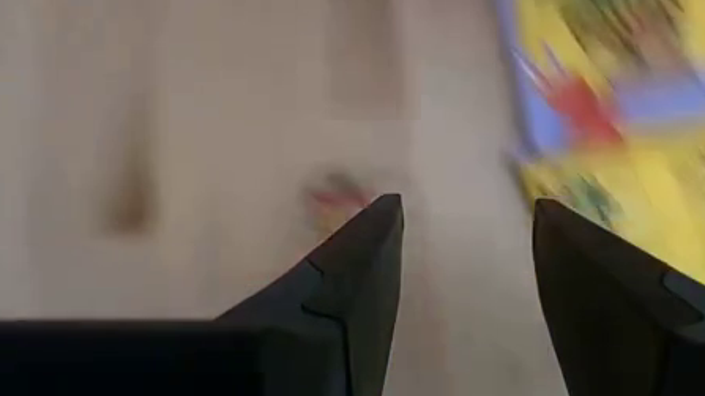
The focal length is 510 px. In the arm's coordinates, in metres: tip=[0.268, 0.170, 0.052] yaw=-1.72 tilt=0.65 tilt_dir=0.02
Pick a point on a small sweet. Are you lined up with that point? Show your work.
Small sweet: pixel (335, 198)
Going straight down, the gripper lands at: (481, 236)
Error right in the image ≈ -0.048 m
Error up in the image ≈ 0.012 m
Image right, in the arm's axes = (cos(yaw), sin(yaw)) = (cos(-1.72), sin(-1.72)) = (-0.149, -0.989)
Image up, in the arm's axes = (-sin(yaw), cos(yaw)) = (0.989, -0.149)
Move = error right * image right + error up * image up = -0.048 * (-0.149, -0.989) + 0.012 * (0.989, -0.149) = (0.019, 0.046) m
Goal = tip + move = (0.268, 0.170) + (0.019, 0.046) = (0.287, 0.216) m
Length of the move = sqrt(0.019^2 + 0.046^2) = 0.050 m
Lined up (within 0.02 m)? 0.050 >= 0.02, so no
